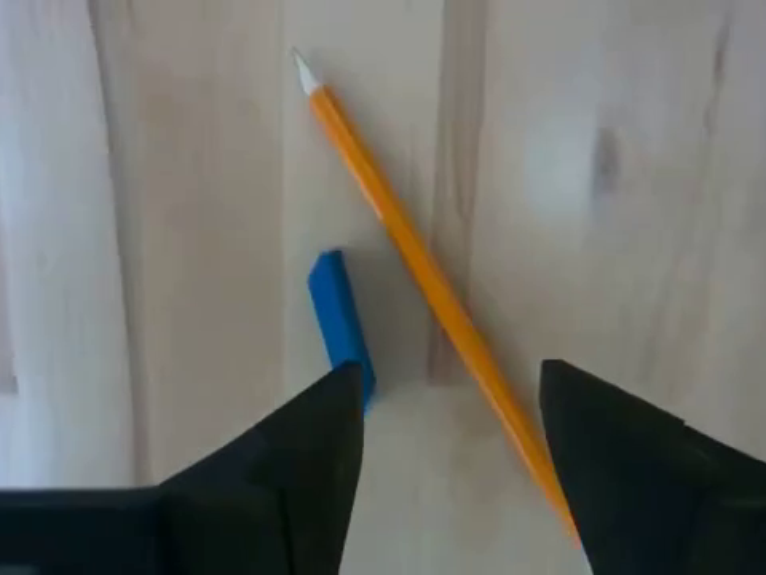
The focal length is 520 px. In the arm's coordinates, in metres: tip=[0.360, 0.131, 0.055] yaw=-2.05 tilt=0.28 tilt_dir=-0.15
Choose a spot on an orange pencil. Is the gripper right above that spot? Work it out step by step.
Orange pencil: at (420, 273)
Going straight down, the gripper lands at: (455, 344)
Gap right in the picture ≈ -0.010 m
Gap up in the picture ≈ 0.021 m
Picture right, in the arm's axes = (cos(yaw), sin(yaw)) = (cos(-2.05), sin(-2.05)) = (-0.461, -0.887)
Picture up, in the arm's axes = (-sin(yaw), cos(yaw)) = (0.887, -0.461)
Move = gap right × picture right + gap up × picture up = -0.010 × (-0.461, -0.887) + 0.021 × (0.887, -0.461) = (0.023, -0.001) m
Goal = tip + move = (0.360, 0.131) + (0.023, -0.001) = (0.383, 0.130) m
Length of the move = √(0.023² + (-0.001)²) = 0.023 m
Lined up (within 0.02 m)? 0.023 ≥ 0.02, so no
